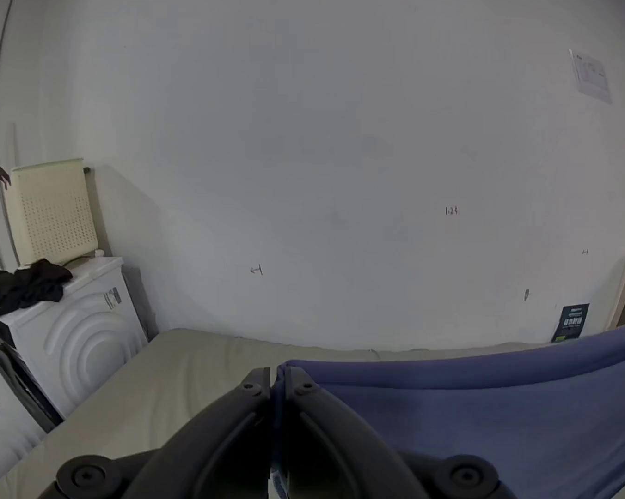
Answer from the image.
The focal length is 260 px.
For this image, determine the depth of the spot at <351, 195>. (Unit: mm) 793 millimeters
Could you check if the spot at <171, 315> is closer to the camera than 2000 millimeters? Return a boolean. true
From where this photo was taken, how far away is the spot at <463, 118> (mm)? 646 millimeters
